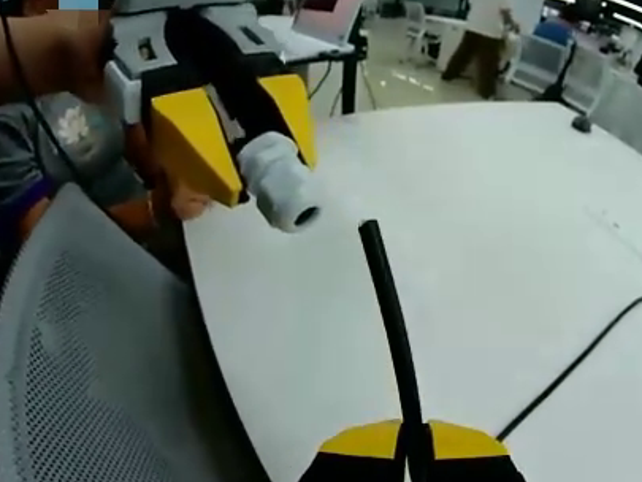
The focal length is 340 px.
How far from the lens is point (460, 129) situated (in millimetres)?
645

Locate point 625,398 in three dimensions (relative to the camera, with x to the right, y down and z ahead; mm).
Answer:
(294, 161, 202)

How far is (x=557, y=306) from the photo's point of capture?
299 mm

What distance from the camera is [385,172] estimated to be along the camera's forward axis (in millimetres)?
502

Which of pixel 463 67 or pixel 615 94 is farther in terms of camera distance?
pixel 463 67

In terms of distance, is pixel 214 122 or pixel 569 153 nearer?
pixel 214 122

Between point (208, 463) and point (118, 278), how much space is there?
18.2cm

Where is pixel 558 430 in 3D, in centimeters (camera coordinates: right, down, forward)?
(19.6, 16.6, 20.1)

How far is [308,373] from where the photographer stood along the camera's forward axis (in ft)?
0.887

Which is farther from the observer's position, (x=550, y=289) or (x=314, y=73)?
(x=314, y=73)

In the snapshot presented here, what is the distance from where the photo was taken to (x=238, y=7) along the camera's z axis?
0.514 ft

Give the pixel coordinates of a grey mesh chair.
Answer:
(102, 451)

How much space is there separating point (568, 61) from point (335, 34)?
89.59 inches

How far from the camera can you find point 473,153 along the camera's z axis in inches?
22.06

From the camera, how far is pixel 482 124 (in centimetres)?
67.6

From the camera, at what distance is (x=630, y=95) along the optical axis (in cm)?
72.9

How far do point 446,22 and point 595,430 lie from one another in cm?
439.0

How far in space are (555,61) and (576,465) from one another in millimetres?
2783
